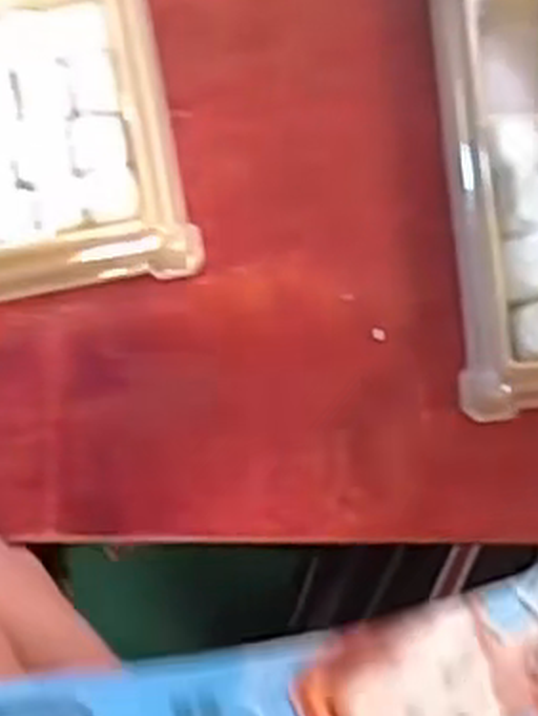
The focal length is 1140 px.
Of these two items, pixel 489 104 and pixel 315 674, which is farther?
pixel 489 104

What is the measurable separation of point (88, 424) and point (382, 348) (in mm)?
69

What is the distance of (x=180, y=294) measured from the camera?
0.269 meters

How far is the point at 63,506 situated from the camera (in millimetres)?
260

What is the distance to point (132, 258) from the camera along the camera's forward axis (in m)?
0.264

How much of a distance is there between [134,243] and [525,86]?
0.095 meters

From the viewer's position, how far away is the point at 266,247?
271mm

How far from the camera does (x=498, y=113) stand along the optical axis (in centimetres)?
26.2

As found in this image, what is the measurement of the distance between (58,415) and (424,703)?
0.477ft

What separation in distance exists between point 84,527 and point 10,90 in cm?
9.9

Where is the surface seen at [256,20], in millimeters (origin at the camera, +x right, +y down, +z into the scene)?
(-2, -79, 285)

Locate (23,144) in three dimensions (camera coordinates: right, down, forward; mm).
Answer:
(-54, -47, 268)

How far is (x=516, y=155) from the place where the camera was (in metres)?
0.260

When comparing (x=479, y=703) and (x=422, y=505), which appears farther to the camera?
(x=422, y=505)

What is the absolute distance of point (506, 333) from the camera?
0.823ft

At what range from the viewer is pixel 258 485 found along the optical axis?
25.8cm

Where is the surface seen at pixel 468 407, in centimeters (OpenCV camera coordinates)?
(4.5, 1.1, 25.7)

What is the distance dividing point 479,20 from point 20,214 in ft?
0.370

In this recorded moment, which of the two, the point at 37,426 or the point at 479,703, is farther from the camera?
the point at 37,426

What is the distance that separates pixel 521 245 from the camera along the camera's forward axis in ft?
0.835

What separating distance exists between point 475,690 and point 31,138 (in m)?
0.175
